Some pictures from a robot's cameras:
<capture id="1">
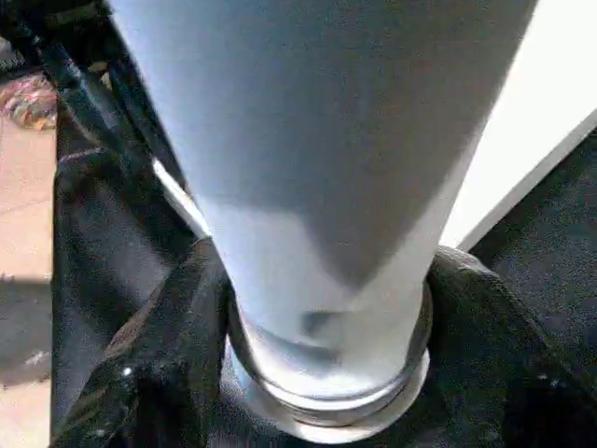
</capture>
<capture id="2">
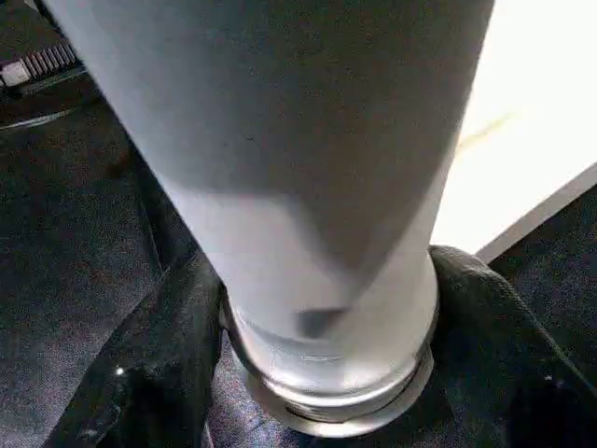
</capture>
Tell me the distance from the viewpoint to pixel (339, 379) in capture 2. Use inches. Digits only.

3.2

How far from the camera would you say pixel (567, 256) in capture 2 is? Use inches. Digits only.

5.9

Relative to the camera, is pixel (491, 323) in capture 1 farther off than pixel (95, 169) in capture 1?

no

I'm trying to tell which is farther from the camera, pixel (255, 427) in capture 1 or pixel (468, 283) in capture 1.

pixel (255, 427) in capture 1

